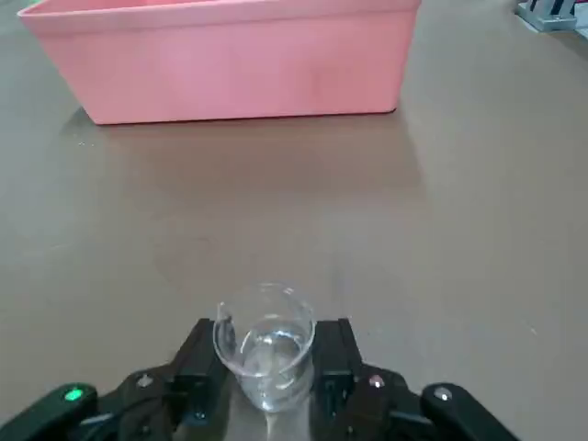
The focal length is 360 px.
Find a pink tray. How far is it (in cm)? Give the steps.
Position in the image: (138, 60)
Opposite edges: (53, 62), (404, 62)
Span in the image = 404 - 53 = 351 px
True span ~ 29.7 cm
Depth = focal length * true span / span in the image = 360 * 29.7 / 351 = 30.5 cm
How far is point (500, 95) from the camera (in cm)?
33.7
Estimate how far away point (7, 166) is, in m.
0.32
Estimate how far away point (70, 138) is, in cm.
34.3
